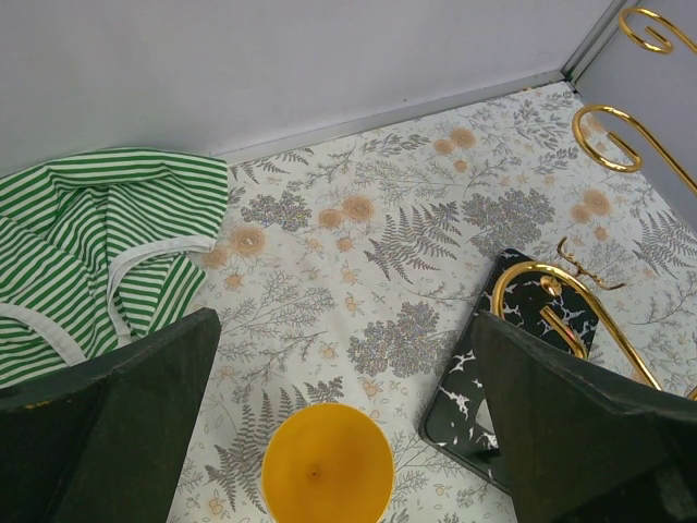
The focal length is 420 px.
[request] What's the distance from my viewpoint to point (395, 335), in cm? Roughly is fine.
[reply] 48 cm
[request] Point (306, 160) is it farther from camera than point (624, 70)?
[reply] nope
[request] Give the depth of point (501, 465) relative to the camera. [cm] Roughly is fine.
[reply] 43 cm
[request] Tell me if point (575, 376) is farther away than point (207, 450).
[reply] nope
